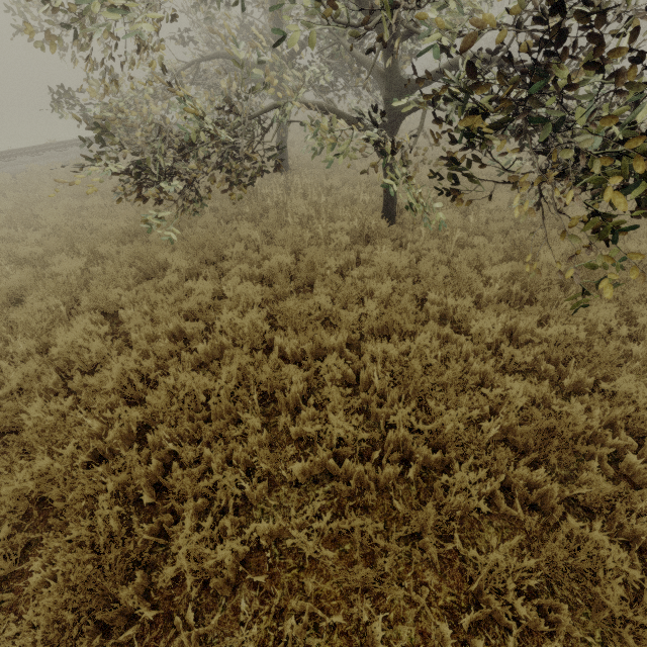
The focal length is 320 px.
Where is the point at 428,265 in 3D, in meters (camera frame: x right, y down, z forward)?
(1.98, -1.10, 6.12)

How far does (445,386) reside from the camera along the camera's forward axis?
4.32 metres

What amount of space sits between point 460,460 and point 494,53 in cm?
510

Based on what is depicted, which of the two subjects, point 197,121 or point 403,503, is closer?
point 403,503

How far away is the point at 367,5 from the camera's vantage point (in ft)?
17.9

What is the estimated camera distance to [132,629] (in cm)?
251

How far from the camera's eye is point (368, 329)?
545 centimetres

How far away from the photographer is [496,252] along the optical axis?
664cm

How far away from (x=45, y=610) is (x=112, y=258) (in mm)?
6824

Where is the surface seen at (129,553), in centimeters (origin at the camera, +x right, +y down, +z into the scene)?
(-168, 200, 281)

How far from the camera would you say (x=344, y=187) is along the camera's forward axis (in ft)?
32.9

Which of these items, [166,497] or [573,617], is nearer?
[573,617]

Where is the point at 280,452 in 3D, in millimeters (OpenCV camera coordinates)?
(-519, 1556, 3904)

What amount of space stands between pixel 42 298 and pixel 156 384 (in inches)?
144

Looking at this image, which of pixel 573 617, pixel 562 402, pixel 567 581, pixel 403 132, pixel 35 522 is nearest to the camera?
pixel 573 617

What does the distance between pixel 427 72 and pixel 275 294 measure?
4150 millimetres

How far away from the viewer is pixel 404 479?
3.58 metres

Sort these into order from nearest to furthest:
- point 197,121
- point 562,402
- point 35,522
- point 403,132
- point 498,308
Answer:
point 35,522, point 562,402, point 197,121, point 498,308, point 403,132

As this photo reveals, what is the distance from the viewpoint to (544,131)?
2.75 metres

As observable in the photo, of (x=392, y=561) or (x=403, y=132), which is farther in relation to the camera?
(x=403, y=132)

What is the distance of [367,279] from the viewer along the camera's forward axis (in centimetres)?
652
